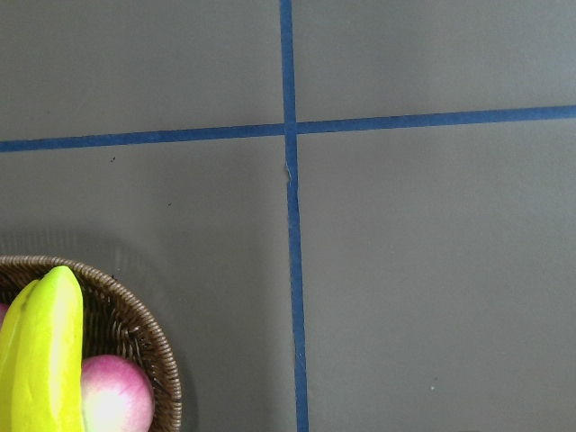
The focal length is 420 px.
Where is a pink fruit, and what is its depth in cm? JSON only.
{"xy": [113, 397], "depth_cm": 30.6}
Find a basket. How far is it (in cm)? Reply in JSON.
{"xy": [152, 342], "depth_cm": 34.3}
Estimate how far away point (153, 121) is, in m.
0.368
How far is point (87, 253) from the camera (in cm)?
37.6
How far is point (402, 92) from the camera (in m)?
0.350
